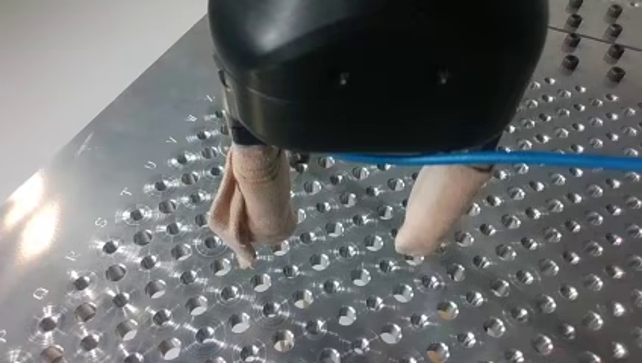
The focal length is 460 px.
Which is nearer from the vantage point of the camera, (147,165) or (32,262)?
(32,262)

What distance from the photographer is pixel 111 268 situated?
20.6cm

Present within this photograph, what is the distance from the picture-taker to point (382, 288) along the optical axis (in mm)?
207

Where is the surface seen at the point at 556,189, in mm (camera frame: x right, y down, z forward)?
(124, -3, 249)

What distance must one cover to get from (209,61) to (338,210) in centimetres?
14.4

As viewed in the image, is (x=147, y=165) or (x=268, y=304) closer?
(x=268, y=304)

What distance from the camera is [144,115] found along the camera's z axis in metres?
0.267

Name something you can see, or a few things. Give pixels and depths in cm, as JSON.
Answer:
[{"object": "table", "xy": [485, 318], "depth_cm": 20.0}]

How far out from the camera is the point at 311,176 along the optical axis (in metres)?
0.246

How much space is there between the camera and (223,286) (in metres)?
0.203

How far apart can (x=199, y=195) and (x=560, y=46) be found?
278mm

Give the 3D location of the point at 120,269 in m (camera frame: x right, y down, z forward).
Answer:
(-0.092, 0.033, 0.206)

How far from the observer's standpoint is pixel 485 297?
20.7 cm

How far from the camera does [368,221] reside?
0.230 m

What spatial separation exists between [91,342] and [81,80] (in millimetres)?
172

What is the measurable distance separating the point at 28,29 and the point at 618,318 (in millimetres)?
389

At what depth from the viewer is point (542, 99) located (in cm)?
29.8

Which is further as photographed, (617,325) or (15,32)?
(15,32)
